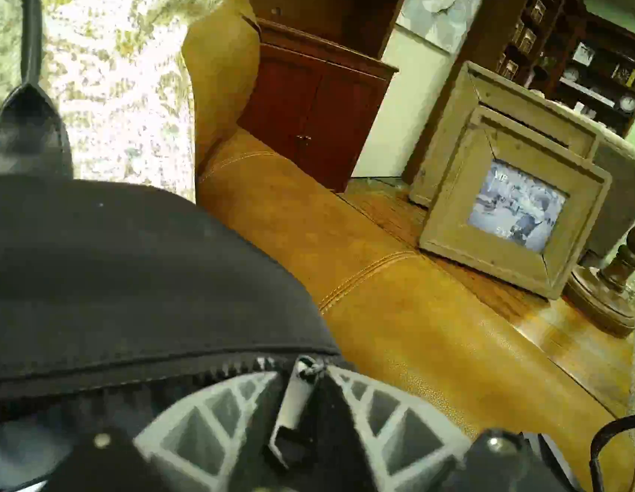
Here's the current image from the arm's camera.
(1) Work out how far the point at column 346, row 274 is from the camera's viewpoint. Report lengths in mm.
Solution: 402 mm
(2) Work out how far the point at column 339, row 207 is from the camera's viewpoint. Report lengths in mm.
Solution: 517 mm
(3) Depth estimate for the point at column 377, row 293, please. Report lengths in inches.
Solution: 15 in
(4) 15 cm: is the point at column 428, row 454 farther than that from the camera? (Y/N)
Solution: N
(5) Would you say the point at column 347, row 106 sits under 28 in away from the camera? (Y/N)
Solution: N
